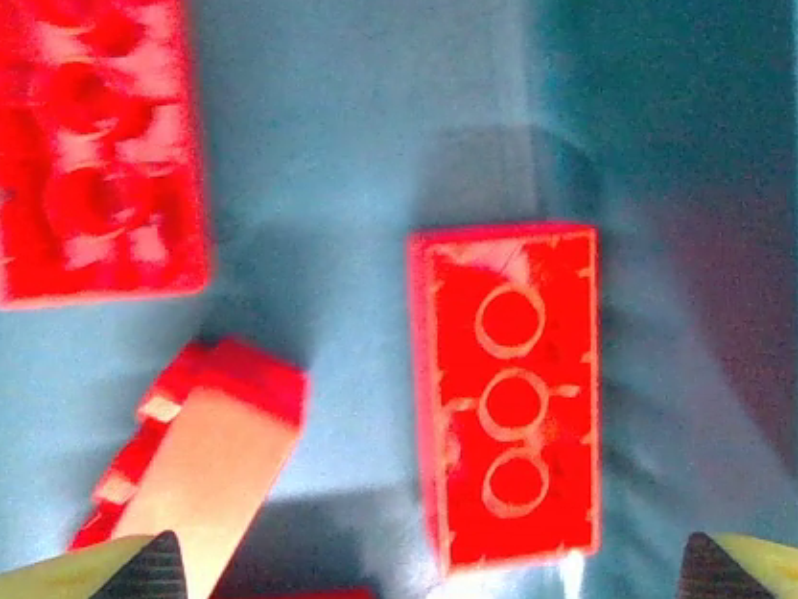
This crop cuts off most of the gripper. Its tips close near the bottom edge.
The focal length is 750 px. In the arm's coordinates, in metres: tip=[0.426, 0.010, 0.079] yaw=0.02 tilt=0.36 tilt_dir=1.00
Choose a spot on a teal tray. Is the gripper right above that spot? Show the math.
Teal tray: pixel (687, 18)
Spot straight below the gripper: (364, 412)
Error right in the picture ≈ 0.044 m
Error up in the picture ≈ 0.071 m
Picture right, in the arm's axes = (cos(yaw), sin(yaw)) = (cos(0.02), sin(0.02)) = (1.000, 0.020)
Picture up, in the arm's axes = (-sin(yaw), cos(yaw)) = (-0.020, 1.000)
Move = error right · picture right + error up · picture up = 0.044 · (1.000, 0.020) + 0.071 · (-0.020, 1.000) = (0.043, 0.072) m
Target = tip + move = (0.426, 0.010) + (0.043, 0.072) = (0.469, 0.082) m
Distance to move = √(0.043² + 0.072²) = 0.084 m
Lined up (within 0.02 m)? 0.084 ≥ 0.02, so no
